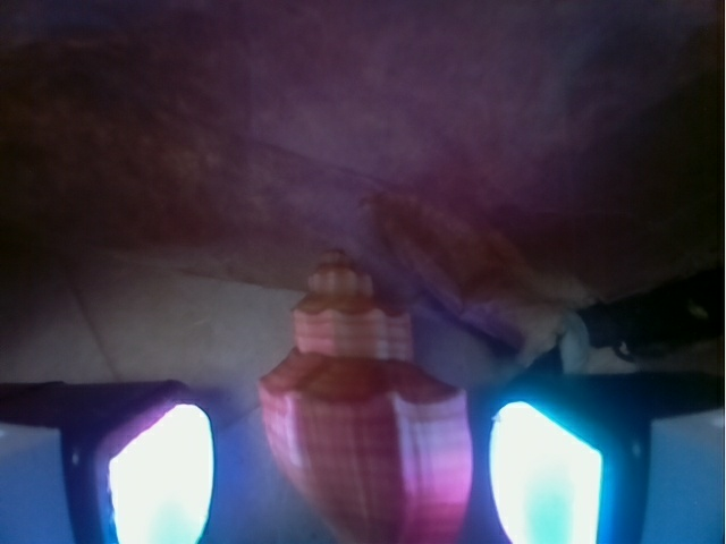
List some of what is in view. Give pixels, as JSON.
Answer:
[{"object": "shell", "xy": [363, 435]}]

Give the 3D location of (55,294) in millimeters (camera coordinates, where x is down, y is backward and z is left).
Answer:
(4, -78, 64)

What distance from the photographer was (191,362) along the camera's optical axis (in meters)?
0.077

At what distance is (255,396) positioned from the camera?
0.075m

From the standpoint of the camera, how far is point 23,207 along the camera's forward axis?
0.263 feet

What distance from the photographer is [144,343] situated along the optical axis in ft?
0.254

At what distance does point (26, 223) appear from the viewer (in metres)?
0.081

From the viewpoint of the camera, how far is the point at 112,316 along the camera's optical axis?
3.10 inches

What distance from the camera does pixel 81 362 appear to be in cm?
7.4

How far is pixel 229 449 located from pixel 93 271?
0.050 m

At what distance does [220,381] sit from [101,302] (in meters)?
0.032

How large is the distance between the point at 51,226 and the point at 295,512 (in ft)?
0.271

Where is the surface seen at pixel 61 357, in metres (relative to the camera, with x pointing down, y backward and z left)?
(0.017, -0.074, 0.059)

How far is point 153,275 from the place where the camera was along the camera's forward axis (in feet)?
0.273
